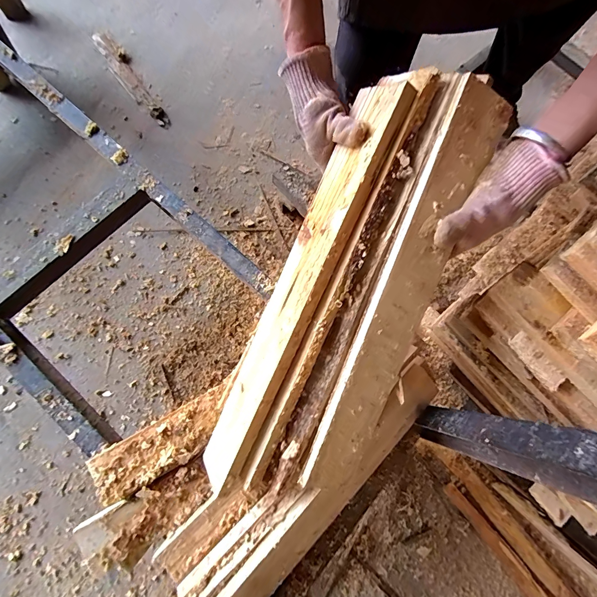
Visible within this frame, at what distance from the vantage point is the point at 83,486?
70.0 centimetres

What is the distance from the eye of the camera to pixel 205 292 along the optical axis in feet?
2.683

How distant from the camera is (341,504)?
1.562 feet

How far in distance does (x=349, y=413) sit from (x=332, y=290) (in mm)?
155

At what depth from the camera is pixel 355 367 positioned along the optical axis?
0.384 metres

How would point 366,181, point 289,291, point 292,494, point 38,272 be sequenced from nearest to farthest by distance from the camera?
1. point 366,181
2. point 289,291
3. point 292,494
4. point 38,272

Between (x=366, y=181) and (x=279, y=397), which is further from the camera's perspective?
(x=279, y=397)

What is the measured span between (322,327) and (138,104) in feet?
3.186

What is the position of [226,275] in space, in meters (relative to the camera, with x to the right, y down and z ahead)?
(-0.182, -0.059, 0.829)

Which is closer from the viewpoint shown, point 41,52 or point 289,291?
point 289,291

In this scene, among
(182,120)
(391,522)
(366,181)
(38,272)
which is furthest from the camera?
(182,120)

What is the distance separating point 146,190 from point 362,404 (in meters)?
0.584

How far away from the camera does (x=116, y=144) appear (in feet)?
2.261

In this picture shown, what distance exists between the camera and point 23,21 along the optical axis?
1049 millimetres

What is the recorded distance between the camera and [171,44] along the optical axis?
40.78 inches

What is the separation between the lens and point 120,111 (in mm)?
949

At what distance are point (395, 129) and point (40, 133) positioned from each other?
105.9 centimetres

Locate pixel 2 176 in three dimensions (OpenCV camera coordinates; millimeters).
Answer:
(-805, -331, 886)

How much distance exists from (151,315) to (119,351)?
0.356 ft

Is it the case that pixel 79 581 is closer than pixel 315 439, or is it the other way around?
pixel 315 439

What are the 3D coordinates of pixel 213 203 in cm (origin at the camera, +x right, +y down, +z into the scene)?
(-23.0, -25.7, 88.4)

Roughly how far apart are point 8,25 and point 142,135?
60.2 cm

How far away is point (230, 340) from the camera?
0.790m
